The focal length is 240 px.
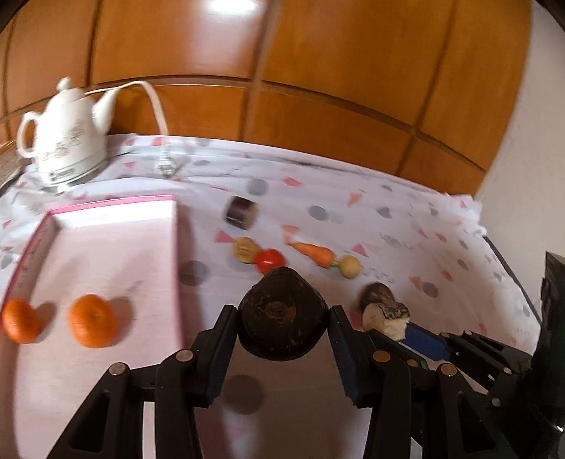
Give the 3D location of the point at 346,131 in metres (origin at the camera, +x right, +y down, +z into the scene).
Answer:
(0.139, -0.216, 0.468)

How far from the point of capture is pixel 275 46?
1.126 feet

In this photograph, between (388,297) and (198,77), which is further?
(198,77)

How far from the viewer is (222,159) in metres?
0.420

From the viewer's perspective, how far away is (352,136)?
1.562 ft

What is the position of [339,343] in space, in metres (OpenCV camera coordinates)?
(0.024, 0.047, 0.088)

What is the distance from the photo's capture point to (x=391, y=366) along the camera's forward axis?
64 millimetres

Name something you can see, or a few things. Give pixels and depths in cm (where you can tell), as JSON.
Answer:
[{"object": "dark bulb-shaped fruit", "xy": [282, 322], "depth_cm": 10.0}, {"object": "pink tray", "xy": [93, 364]}]

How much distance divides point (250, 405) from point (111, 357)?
0.110 metres

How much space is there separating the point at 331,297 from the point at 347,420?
0.126 meters

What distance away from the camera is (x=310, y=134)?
0.468m

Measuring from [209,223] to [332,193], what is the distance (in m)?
0.205

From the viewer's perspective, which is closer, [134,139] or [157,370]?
[157,370]

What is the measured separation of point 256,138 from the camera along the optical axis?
463 mm

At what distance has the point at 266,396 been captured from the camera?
13.6 cm

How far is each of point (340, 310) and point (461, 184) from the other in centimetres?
72.8

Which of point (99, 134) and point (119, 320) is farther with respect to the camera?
point (99, 134)

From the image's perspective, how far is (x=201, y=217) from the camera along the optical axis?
275mm
